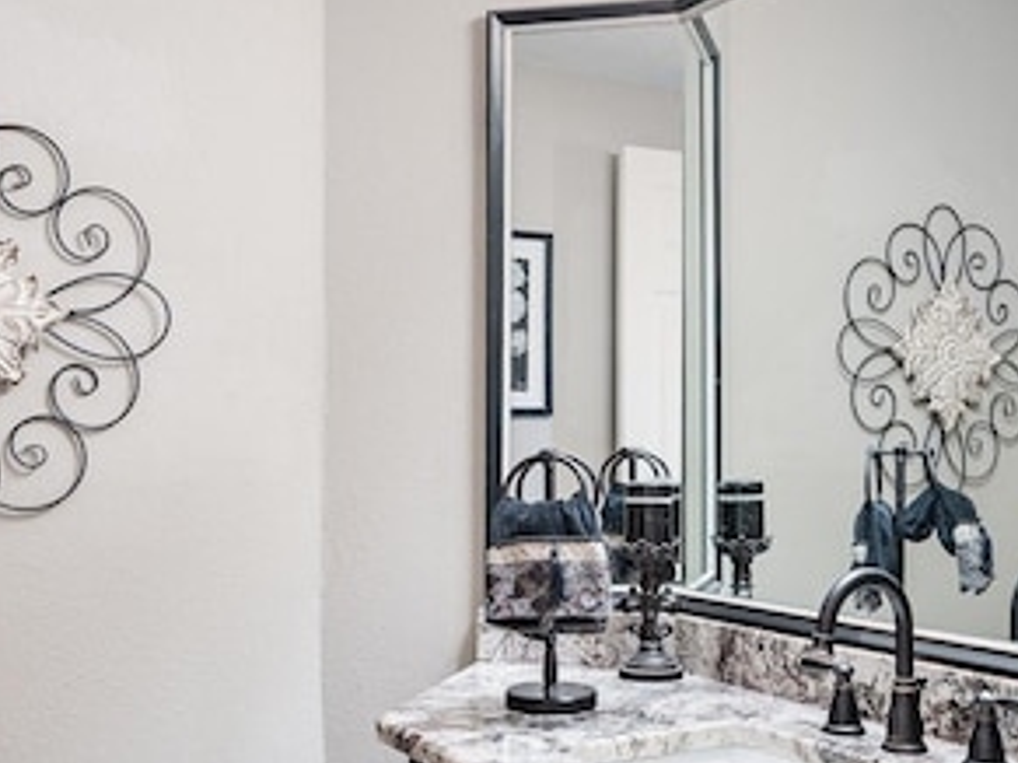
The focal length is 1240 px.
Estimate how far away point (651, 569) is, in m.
2.281
